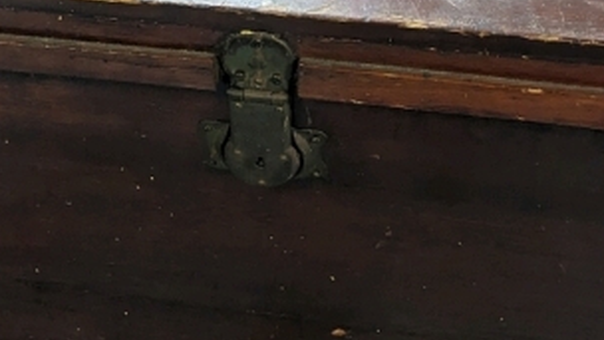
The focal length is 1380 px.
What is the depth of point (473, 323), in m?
1.020
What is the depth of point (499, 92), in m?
0.852
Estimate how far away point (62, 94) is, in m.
0.915
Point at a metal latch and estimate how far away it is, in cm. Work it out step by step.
Location: (261, 116)
Edges: (245, 32), (275, 185)
Apparent size = sqrt((275 - 245)**2 + (185 - 32)**2) = 156 px
True size ~ 10.1 cm
Distance = focal length * true size / apparent size = 1380 * 10.1 / 156 = 89.3 cm
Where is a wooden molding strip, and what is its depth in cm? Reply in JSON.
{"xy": [358, 82], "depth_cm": 86.2}
